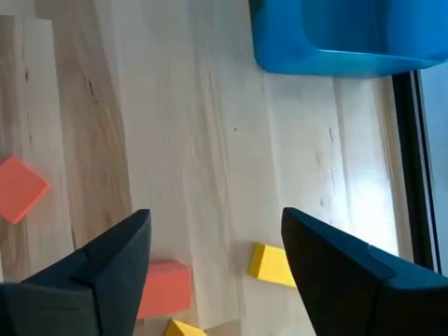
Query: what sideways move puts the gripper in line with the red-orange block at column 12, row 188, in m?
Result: 0.114 m left.
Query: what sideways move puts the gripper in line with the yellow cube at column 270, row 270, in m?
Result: 0.056 m right.
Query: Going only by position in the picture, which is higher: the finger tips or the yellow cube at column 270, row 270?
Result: The finger tips.
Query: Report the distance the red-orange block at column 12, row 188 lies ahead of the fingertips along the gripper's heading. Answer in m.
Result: ~0.063 m.
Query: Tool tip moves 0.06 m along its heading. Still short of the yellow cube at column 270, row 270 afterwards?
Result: Yep.
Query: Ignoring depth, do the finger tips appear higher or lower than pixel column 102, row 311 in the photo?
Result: Higher.
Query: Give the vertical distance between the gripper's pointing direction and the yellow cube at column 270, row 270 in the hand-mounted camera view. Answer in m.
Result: 0.116 m down.
